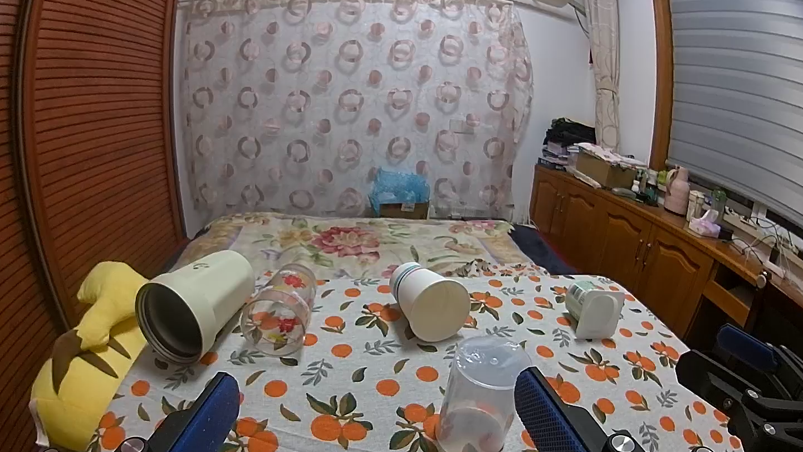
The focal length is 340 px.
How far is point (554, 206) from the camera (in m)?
2.009
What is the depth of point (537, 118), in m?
2.026
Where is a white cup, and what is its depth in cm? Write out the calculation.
Pixel: (435, 303)
Opposite edges: (403, 312), (460, 282)
Size in the image = √((460 - 403)² + (312 - 282)²) = 64 px
True size ≈ 6.5 cm
Depth = focal length · true size / size in the image = 340 · 6.5 / 64 = 34.5 cm
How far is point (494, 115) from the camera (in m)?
1.977
